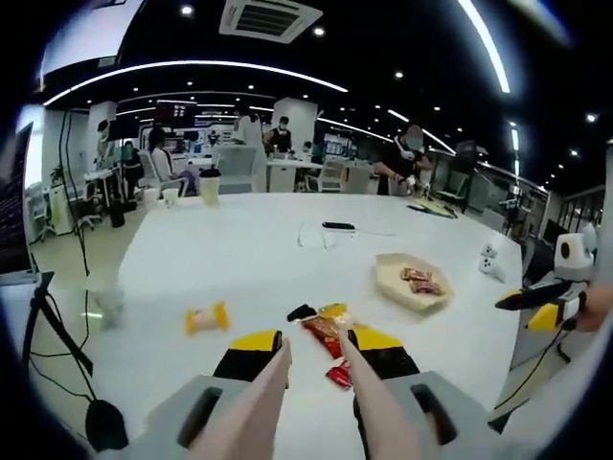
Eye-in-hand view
1. What is the Euclidean distance between pixel column 300, row 257 and pixel column 425, row 243 in inches?
about 20.7in
2. Locate a red packet and estimate the distance from the camera (inches).
column 338, row 374, 8.6in
